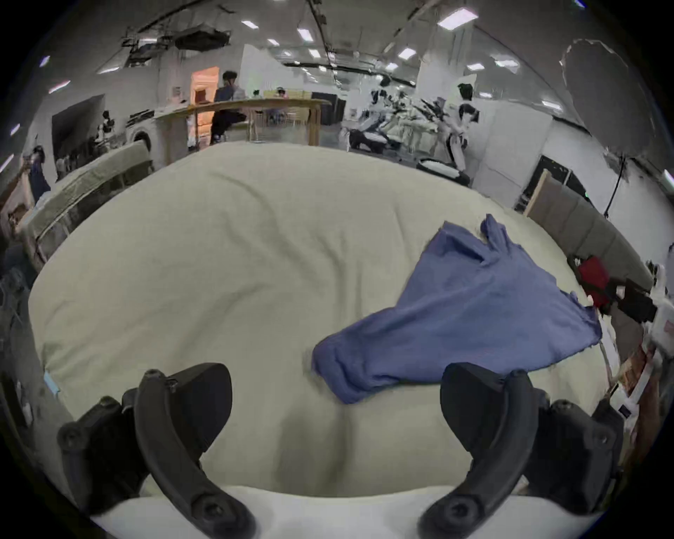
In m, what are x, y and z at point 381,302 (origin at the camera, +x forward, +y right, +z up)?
(0.213, 0.048, -0.035)

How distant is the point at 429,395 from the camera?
0.15m

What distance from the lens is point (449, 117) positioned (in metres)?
1.54

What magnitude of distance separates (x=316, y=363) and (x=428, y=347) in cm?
11.5

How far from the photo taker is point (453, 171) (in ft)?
6.36

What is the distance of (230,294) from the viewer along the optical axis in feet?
0.61

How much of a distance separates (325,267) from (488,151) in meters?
3.69

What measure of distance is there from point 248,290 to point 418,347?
0.18 metres

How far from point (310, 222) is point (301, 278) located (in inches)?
4.44

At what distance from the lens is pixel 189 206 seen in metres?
0.29

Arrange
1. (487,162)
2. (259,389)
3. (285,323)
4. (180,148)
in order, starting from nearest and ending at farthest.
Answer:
(259,389)
(285,323)
(180,148)
(487,162)

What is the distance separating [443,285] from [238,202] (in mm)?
350

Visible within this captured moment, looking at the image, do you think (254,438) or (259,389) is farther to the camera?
(259,389)

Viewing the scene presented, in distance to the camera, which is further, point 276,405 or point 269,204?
point 269,204

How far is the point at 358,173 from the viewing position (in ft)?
1.67

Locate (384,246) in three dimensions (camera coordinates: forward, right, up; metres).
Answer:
(0.287, 0.069, 0.036)

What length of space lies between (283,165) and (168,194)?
0.966 ft

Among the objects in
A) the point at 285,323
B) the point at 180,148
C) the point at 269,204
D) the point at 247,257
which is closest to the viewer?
the point at 285,323

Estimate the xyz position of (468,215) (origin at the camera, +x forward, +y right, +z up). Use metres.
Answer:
(0.483, 0.378, 0.158)

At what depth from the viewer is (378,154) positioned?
9.206ft

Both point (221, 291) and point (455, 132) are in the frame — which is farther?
point (455, 132)

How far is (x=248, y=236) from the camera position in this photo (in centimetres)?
25.1

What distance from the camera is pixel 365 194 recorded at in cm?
41.1
